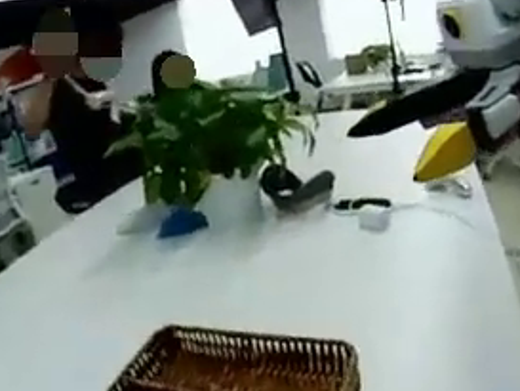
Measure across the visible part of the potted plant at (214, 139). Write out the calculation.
True size ≈ 24.8 cm
Edges: (190, 206), (233, 87)
Apparent size = √((233 - 190)² + (206 - 87)²) = 127 px
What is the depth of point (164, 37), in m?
5.461
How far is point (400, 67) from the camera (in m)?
2.881
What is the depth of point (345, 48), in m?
4.926
